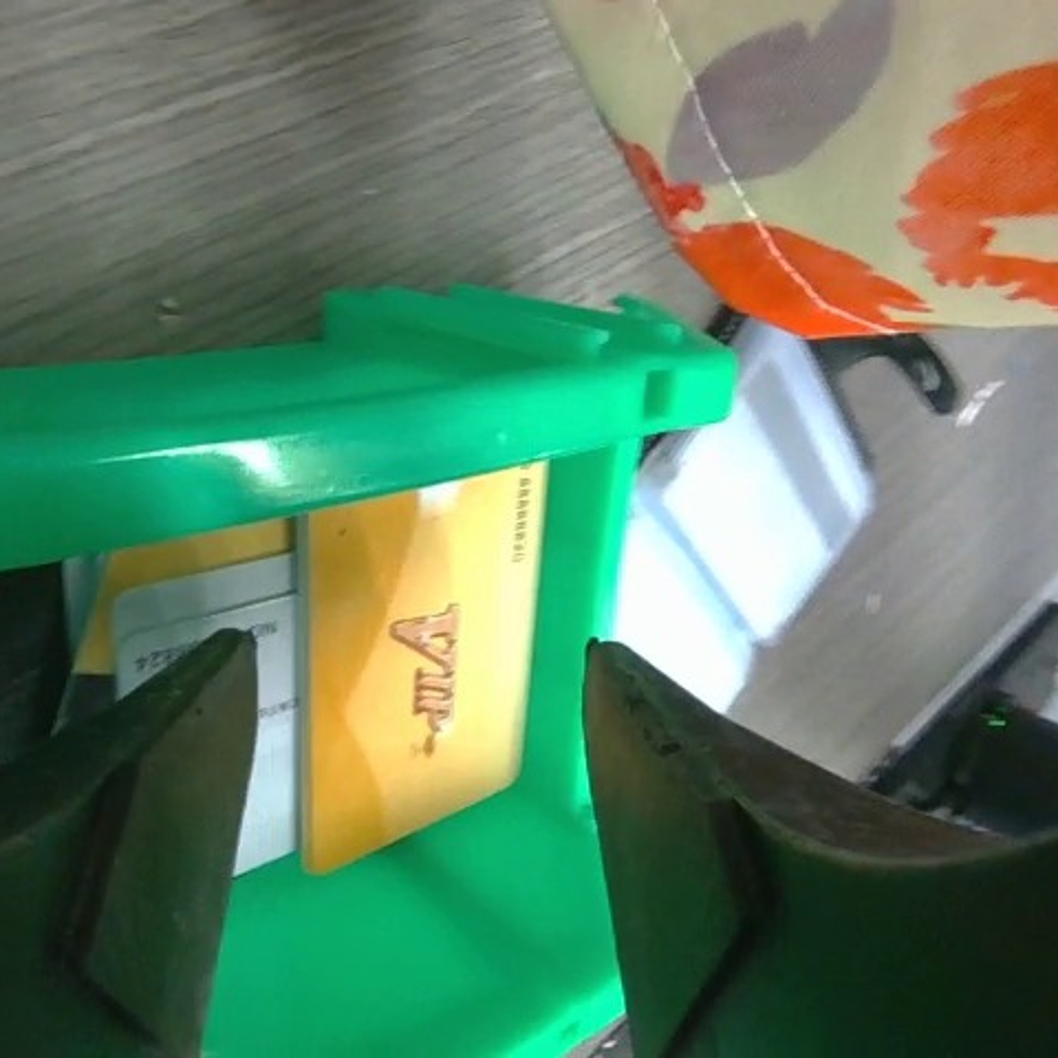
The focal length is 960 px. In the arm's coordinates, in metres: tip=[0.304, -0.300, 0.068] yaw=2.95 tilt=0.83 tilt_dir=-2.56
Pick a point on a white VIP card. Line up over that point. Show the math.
White VIP card: pixel (137, 651)
Where the gripper would land: (348, 610)
Error right in the picture ≈ -0.035 m
Error up in the picture ≈ 0.000 m
Picture right, in the arm's axes = (cos(yaw), sin(yaw)) = (cos(2.95), sin(2.95)) = (-0.982, 0.190)
Picture up, in the arm's axes = (-sin(yaw), cos(yaw)) = (-0.190, -0.982)
Move = error right * picture right + error up * picture up = -0.035 * (-0.982, 0.190) + 0.000 * (-0.190, -0.982) = (0.034, -0.007) m
Target = tip + move = (0.304, -0.300) + (0.034, -0.007) = (0.338, -0.307) m
Distance to move = sqrt(0.034^2 + (-0.007)^2) = 0.035 m
Lined up already (within 0.02 m)? 0.035 >= 0.02, so no
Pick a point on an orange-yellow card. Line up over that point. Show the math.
Orange-yellow card: pixel (422, 556)
Where the gripper would land: (348, 610)
Error right in the picture ≈ 0.015 m
Error up in the picture ≈ 0.006 m
Picture right, in the arm's axes = (cos(yaw), sin(yaw)) = (cos(2.95), sin(2.95)) = (-0.982, 0.190)
Picture up, in the arm's axes = (-sin(yaw), cos(yaw)) = (-0.190, -0.982)
Move = error right * picture right + error up * picture up = 0.015 * (-0.982, 0.190) + 0.006 * (-0.190, -0.982) = (-0.016, -0.003) m
Target = tip + move = (0.304, -0.300) + (-0.016, -0.003) = (0.288, -0.303) m
Distance to move = sqrt((-0.016)^2 + (-0.003)^2) = 0.016 m
Lined up already (within 0.02 m)? 0.016 < 0.02, so yes
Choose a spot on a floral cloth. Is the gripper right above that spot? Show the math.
Floral cloth: pixel (922, 164)
Where the gripper would land: (348, 610)
Error right in the picture ≈ 0.021 m
Error up in the picture ≈ 0.070 m
Picture right, in the arm's axes = (cos(yaw), sin(yaw)) = (cos(2.95), sin(2.95)) = (-0.982, 0.190)
Picture up, in the arm's axes = (-sin(yaw), cos(yaw)) = (-0.190, -0.982)
Move = error right * picture right + error up * picture up = 0.021 * (-0.982, 0.190) + 0.070 * (-0.190, -0.982) = (-0.034, -0.065) m
Target = tip + move = (0.304, -0.300) + (-0.034, -0.065) = (0.270, -0.365) m
Distance to move = sqrt((-0.034)^2 + (-0.065)^2) = 0.073 m
Lined up (within 0.02 m)? 0.073 >= 0.02, so no
